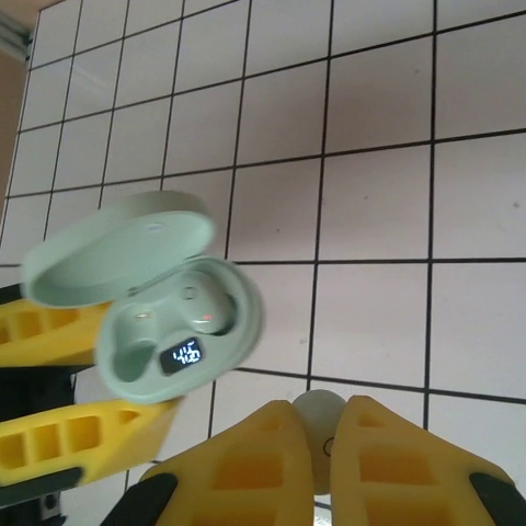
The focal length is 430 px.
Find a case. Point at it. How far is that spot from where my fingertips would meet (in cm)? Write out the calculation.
Where the fingertips would meet: pixel (320, 427), depth: about 9.3 cm
Case: pixel (174, 329), depth: about 14.1 cm
Forward = object depth - fingertip depth = 14.1 - 9.3 = 4.8 cm
Right of the fingertips: about -4.6 cm
Down from the fingertips: about -1.4 cm
Distance = sqrt(forward^2 + right^2 + down^2) = sqrt(4.8^2 + (-4.6)^2 + (-1.4)^2) = 6.8 cm
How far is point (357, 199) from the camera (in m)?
0.378
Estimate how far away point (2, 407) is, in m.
0.162
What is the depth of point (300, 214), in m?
0.401
